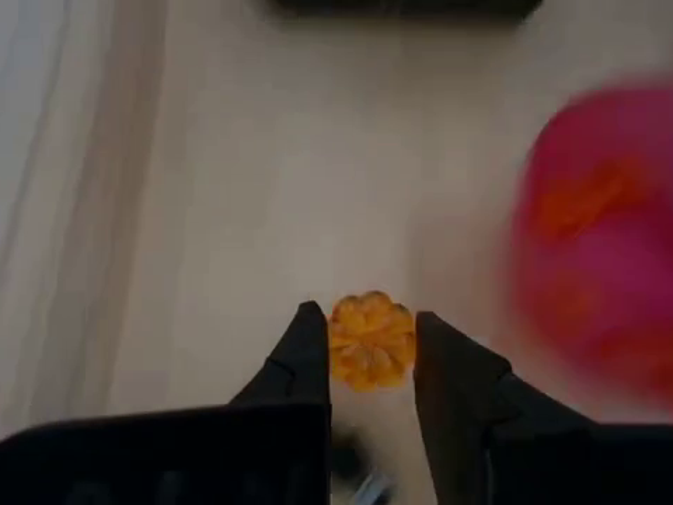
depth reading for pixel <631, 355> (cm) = 16.1
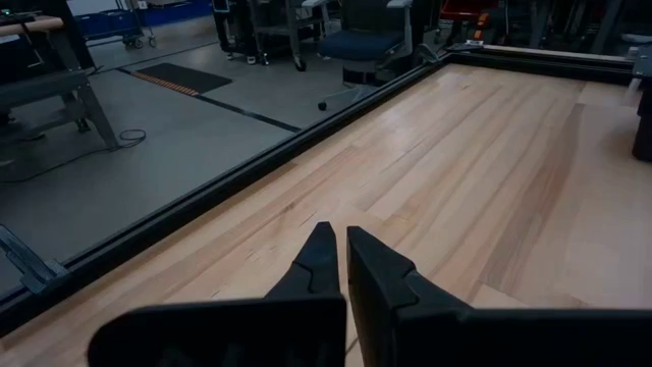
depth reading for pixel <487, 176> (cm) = 36.5
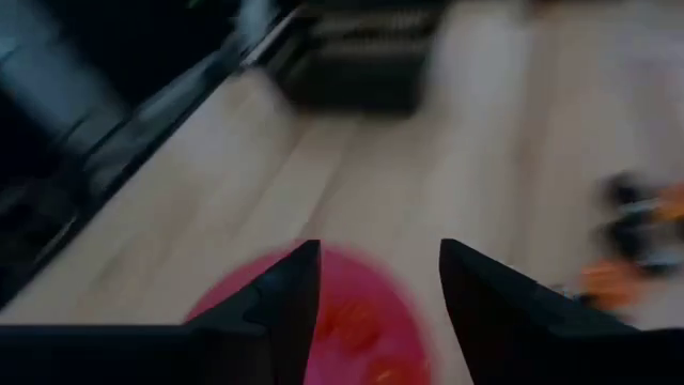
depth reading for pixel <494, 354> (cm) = 7.4
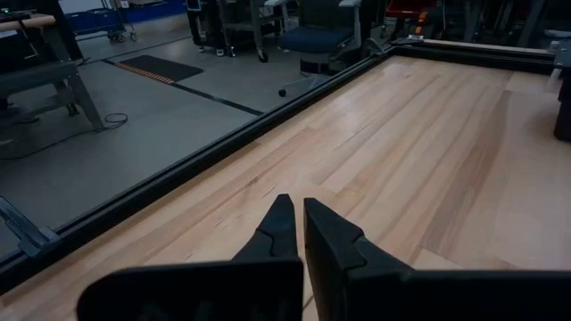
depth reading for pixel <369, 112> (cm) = 46.8
